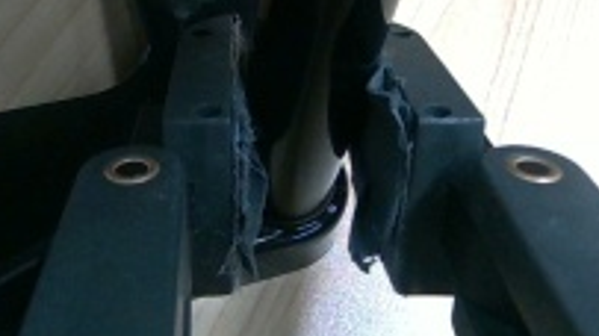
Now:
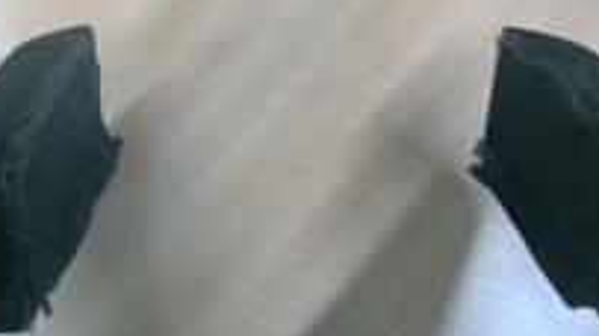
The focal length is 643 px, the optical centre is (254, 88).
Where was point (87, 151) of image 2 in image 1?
on the gripper
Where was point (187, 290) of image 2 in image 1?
out of view
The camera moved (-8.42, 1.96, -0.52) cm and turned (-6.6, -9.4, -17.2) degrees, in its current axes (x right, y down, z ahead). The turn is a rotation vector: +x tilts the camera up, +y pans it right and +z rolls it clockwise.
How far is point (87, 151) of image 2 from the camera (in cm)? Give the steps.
Match in image 1: it moves with the camera, so can't triangulate
Estimated depth ≈ 8.6 cm
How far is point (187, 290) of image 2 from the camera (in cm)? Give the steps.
Match in image 1: out of view, so can't triangulate
Estimated depth ≈ 9.8 cm
